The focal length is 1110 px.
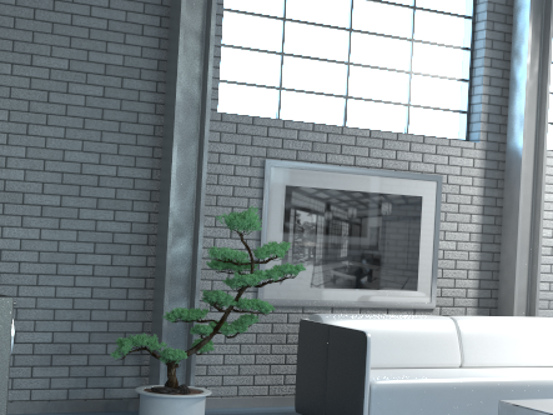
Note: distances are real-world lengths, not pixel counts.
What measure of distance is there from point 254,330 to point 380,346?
964mm

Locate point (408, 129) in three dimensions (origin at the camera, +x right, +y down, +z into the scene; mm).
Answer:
(1014, -597, 8441)

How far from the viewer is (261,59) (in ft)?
26.0

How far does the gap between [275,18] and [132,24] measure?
3.75 feet

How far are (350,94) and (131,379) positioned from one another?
264 cm

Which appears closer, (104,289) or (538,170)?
(104,289)

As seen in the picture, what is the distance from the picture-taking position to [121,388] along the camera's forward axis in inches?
286

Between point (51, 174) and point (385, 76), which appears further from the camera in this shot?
point (385, 76)

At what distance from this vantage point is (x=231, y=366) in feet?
24.9

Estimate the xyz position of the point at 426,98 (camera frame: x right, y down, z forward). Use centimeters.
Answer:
(116, -85, 854)

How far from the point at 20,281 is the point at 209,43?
1927 millimetres

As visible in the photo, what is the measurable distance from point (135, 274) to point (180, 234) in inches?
16.2

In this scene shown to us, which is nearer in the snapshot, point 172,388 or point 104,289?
point 172,388

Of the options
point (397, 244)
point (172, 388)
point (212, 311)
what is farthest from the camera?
point (397, 244)

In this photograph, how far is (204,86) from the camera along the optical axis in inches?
285

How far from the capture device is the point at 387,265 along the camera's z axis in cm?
814

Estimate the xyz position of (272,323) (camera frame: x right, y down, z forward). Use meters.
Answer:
(-0.02, 0.81, 7.74)

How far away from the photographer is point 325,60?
26.7 ft

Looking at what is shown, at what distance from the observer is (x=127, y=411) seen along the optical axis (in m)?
7.23

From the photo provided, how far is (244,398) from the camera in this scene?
763cm

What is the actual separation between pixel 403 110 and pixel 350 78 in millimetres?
522

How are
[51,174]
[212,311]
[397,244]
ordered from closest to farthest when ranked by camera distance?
[51,174] → [212,311] → [397,244]

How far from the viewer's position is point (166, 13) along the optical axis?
7394 mm
